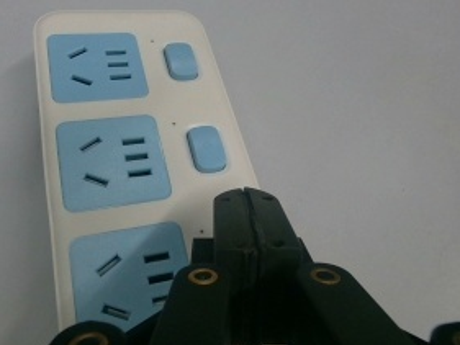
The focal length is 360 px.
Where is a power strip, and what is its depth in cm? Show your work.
Pixel: (115, 161)
Edges: (46, 174), (247, 156)
Apparent span = √((247 − 46)² + (174 − 156)²) = 202 px
Actual span ≈ 7.0 cm
Distance = focal length × actual span ÷ apparent span = 360 × 7.0 ÷ 202 = 12.5 cm
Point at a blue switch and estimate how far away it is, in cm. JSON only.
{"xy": [207, 149], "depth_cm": 12.8}
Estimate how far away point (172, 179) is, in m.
0.122
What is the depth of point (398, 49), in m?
0.224
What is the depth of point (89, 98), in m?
0.127
